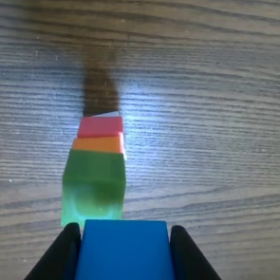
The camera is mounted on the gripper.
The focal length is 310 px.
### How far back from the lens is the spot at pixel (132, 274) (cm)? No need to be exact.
approximately 8 cm

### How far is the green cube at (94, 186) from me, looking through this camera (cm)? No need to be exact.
approximately 13 cm

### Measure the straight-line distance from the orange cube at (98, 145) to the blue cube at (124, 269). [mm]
approximately 83 mm

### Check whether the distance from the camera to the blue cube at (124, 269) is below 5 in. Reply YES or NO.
YES

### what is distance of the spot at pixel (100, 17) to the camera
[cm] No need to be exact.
approximately 20 cm

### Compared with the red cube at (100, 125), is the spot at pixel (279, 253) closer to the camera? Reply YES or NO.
NO

